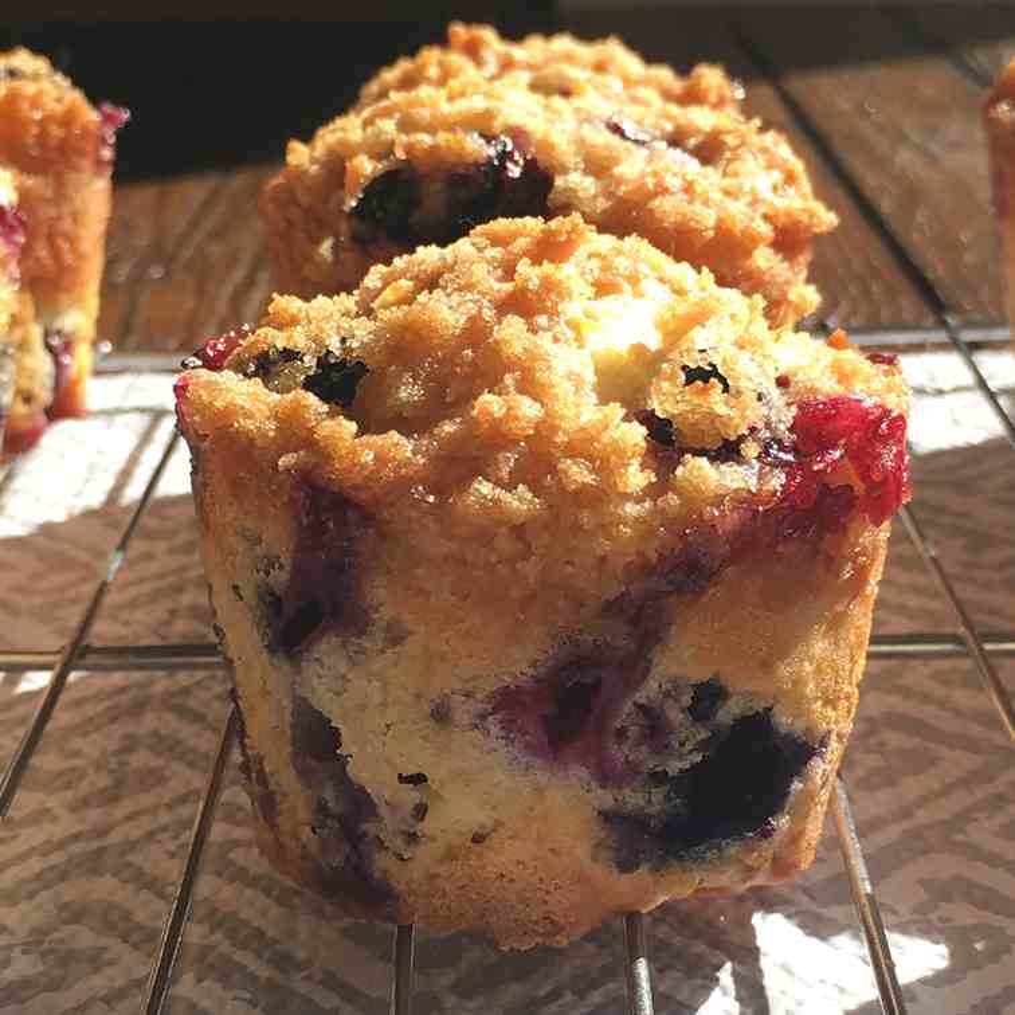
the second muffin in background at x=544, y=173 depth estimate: 0.26 meters.
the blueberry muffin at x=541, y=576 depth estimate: 0.20 meters.
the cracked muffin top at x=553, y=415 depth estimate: 0.20 meters.
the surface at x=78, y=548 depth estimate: 0.30 meters.
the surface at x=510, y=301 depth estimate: 0.21 meters.
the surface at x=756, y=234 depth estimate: 0.25 meters.
